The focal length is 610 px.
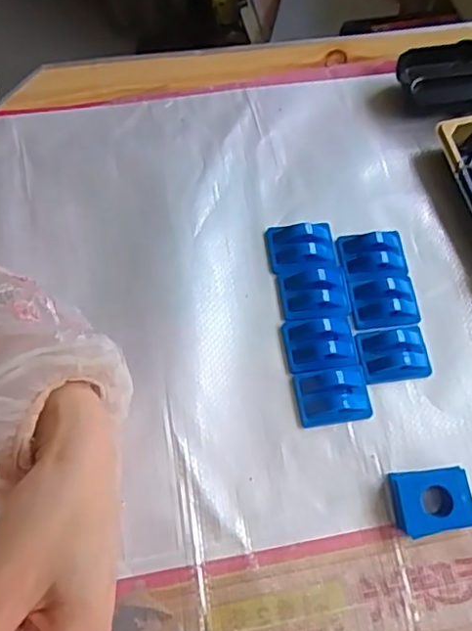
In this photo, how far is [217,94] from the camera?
46.8 cm

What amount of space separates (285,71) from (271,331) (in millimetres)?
220

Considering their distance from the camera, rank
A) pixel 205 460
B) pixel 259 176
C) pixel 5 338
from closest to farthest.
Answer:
pixel 5 338
pixel 205 460
pixel 259 176

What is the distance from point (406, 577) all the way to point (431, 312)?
16.7 centimetres

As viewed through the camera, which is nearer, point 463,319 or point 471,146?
point 463,319

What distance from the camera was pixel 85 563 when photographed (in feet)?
0.85

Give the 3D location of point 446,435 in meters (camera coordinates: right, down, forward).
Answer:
(0.129, 0.074, 0.372)

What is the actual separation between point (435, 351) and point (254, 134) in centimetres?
20.4

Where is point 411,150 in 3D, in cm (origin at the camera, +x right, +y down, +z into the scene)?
(13.1, -12.3, 45.5)

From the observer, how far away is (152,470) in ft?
1.15

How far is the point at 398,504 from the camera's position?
34.5 cm

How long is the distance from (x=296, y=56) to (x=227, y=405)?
0.958ft

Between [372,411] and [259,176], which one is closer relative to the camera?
[372,411]

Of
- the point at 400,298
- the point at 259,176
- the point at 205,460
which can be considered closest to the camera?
the point at 205,460

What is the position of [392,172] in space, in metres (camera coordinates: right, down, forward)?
(0.114, -0.104, 0.444)

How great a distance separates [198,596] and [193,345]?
0.14 metres

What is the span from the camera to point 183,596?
12.92 inches

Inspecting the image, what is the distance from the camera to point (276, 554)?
340 mm

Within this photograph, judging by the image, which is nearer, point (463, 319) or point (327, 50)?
point (463, 319)

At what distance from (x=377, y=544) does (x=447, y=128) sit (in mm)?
293

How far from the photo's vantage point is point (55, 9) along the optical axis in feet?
5.26

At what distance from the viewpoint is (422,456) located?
366 millimetres

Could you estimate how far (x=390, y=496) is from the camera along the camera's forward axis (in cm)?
35.6
